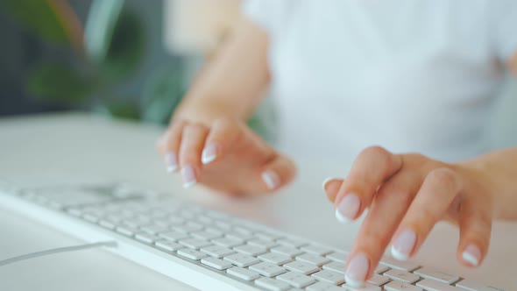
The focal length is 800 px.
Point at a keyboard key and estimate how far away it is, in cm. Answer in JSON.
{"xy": [436, 275], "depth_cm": 29.1}
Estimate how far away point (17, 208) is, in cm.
37.9
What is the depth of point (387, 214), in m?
0.29
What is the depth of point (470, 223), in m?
0.29
